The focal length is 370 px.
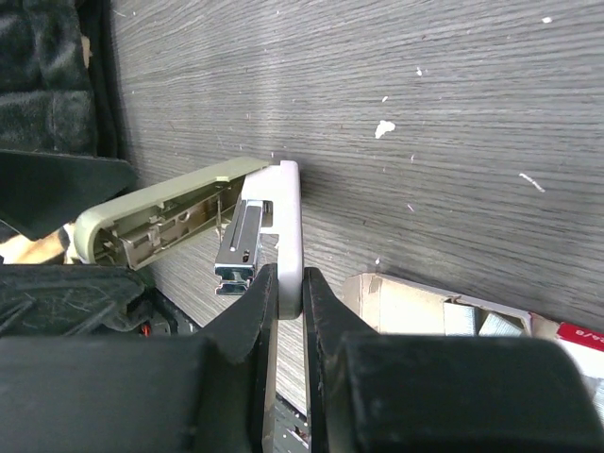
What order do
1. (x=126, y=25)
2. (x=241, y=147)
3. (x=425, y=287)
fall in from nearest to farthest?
(x=425, y=287)
(x=241, y=147)
(x=126, y=25)

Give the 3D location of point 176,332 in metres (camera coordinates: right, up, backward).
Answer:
(-0.132, -0.111, -0.404)

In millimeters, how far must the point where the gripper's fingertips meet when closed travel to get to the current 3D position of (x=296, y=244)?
20

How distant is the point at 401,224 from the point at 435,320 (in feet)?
0.15

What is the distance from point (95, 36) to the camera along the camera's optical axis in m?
0.40

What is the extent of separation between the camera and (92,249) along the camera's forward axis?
0.13m

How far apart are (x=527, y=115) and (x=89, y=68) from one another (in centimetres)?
43.2

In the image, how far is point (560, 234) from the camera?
0.12 meters

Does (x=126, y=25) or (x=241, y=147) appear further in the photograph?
(x=126, y=25)

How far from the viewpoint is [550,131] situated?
12.0 centimetres

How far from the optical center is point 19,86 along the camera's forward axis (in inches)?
14.23

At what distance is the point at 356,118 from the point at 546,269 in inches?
4.02

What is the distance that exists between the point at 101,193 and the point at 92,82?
10.27 inches

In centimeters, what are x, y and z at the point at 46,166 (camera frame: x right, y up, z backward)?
(-13.5, 3.5, -19.8)

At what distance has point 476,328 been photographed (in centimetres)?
14.3

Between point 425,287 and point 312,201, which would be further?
point 312,201

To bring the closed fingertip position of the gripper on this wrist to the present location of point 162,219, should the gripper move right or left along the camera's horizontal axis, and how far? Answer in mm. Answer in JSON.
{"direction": "left", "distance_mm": 53}

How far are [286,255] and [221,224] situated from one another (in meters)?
0.06

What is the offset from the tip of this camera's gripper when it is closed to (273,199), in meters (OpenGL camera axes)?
(-0.009, 0.032, -0.021)

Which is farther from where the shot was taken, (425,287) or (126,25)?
(126,25)

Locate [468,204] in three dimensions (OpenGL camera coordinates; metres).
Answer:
(0.067, 0.010, -0.144)

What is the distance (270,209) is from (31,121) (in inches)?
12.95

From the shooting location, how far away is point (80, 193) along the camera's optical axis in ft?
0.70

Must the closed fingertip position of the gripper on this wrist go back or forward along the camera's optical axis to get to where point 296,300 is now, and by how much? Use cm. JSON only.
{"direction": "back", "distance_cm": 2.6}

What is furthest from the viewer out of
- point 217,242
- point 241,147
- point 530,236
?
point 217,242

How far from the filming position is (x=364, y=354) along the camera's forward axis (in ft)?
0.11

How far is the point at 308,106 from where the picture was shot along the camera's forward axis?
7.85 inches
